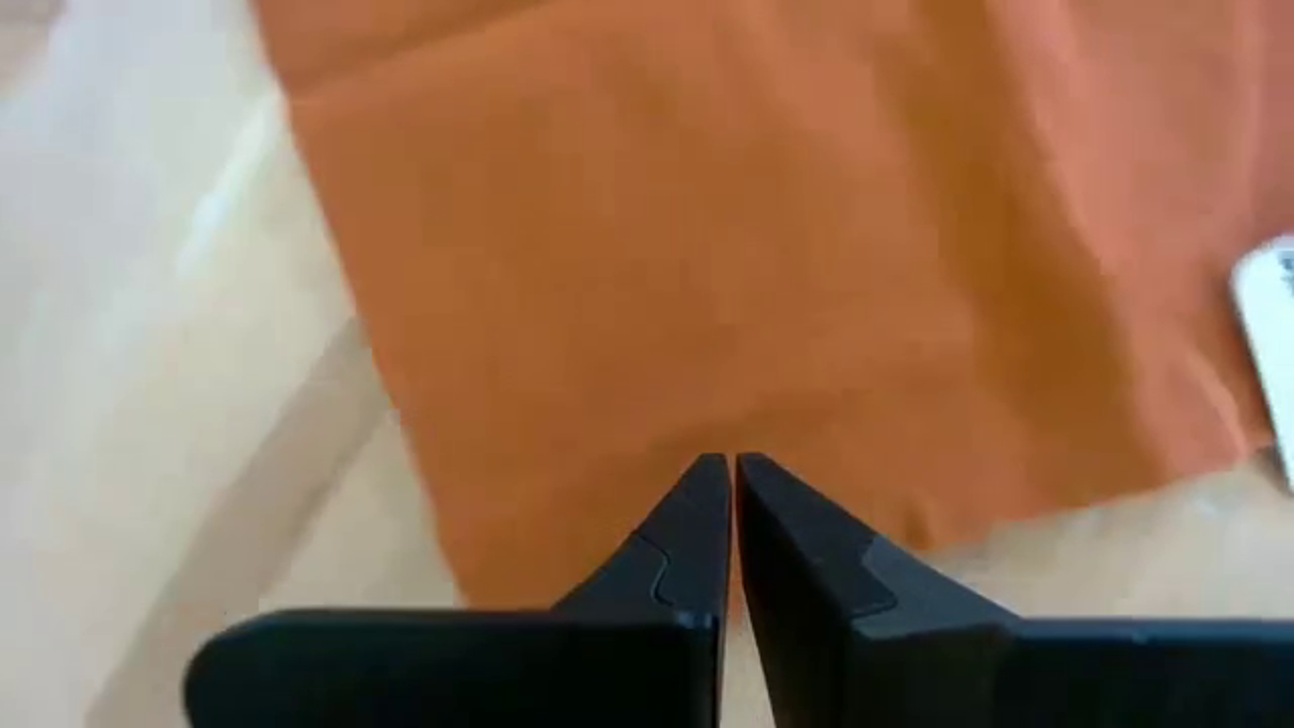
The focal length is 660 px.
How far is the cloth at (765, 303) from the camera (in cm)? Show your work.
Real size ≈ 16.0 cm
Opposite edges: (358, 303), (1230, 303)
Apparent size = 1230 - 358 = 872 px
Distance = focal length * real size / apparent size = 660 * 16.0 / 872 = 12.1 cm
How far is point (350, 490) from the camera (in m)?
0.115
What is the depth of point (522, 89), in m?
0.117
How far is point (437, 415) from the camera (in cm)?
11.5
